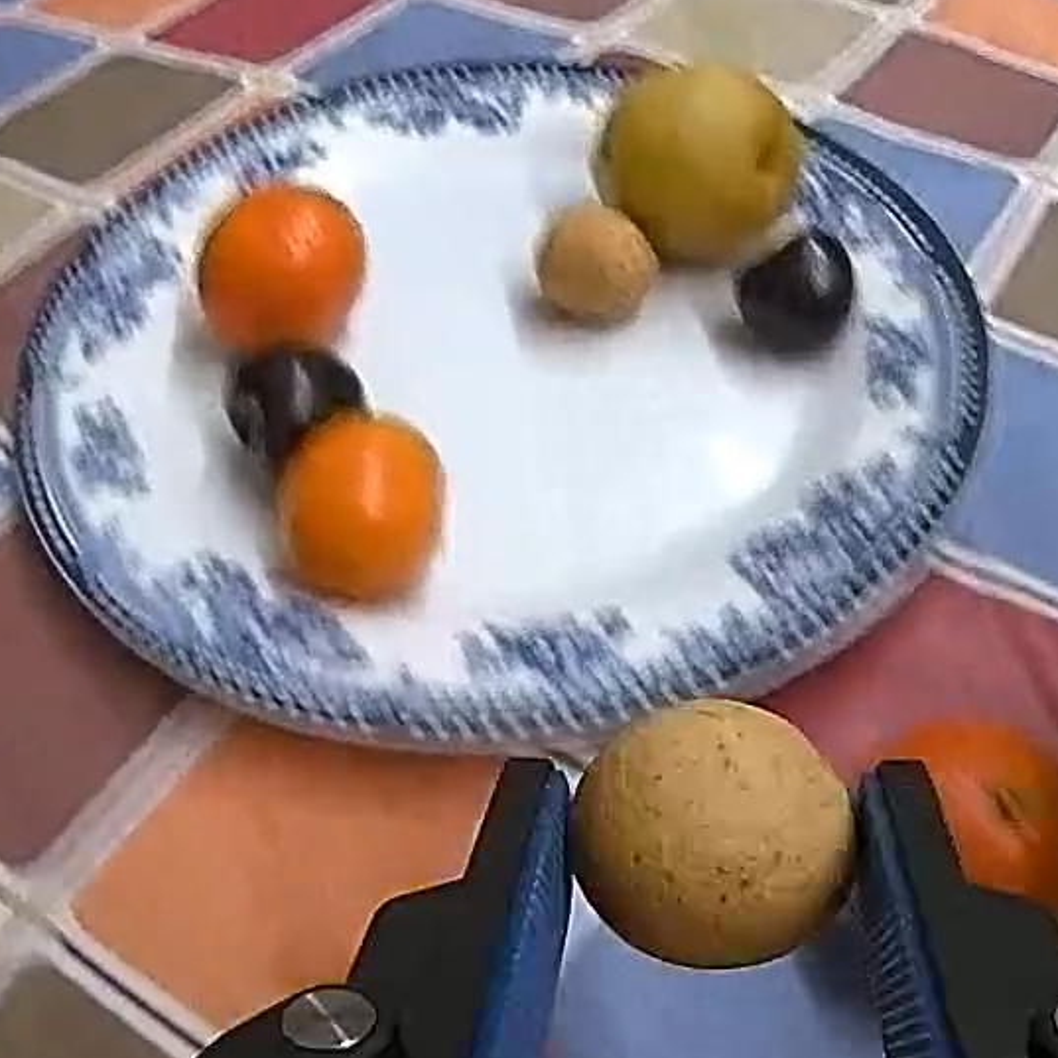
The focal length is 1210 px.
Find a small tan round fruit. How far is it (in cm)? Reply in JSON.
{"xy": [712, 856], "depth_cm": 10.4}
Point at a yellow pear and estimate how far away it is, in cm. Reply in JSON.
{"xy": [702, 156], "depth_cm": 26.9}
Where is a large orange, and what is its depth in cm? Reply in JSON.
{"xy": [993, 826], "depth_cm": 16.8}
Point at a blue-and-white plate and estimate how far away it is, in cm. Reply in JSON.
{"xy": [727, 649], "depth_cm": 20.8}
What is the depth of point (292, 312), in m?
0.247
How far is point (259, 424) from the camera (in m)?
0.225
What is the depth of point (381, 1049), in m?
0.075
